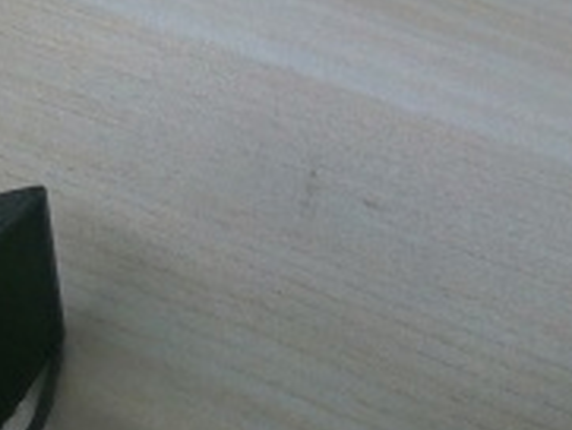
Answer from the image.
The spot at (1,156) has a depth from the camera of 0.118m.
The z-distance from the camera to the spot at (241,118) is 0.118m.
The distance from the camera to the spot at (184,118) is 0.119m.
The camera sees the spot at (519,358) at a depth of 0.101m.
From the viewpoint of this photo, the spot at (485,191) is 0.111m away.
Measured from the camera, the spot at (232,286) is 0.108m away.
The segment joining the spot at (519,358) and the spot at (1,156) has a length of 0.090m.
